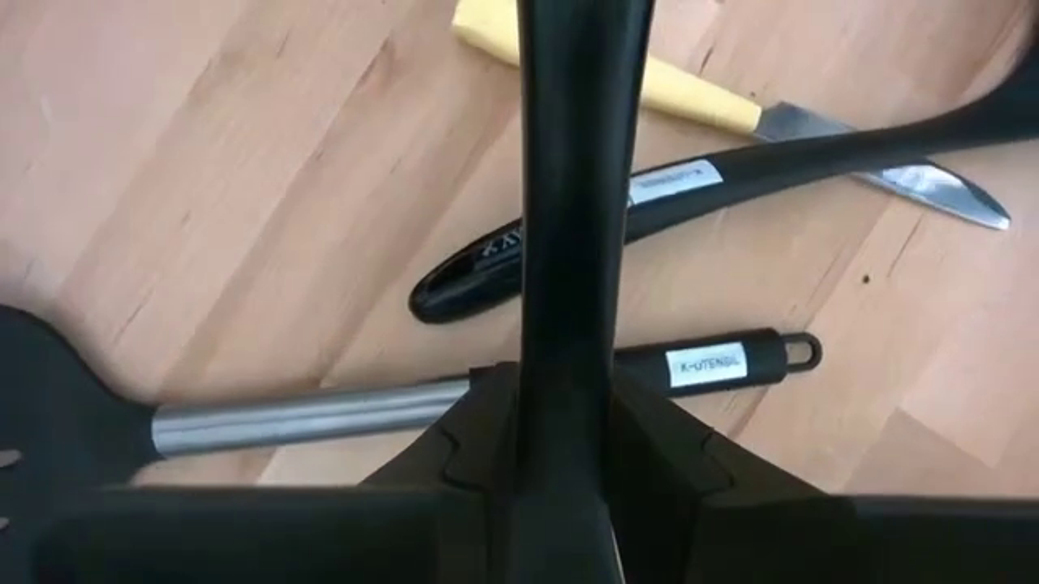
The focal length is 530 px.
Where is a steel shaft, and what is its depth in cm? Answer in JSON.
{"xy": [309, 412], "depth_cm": 17.2}
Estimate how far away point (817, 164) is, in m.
0.172
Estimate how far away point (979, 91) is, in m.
0.193
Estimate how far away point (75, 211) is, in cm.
17.7
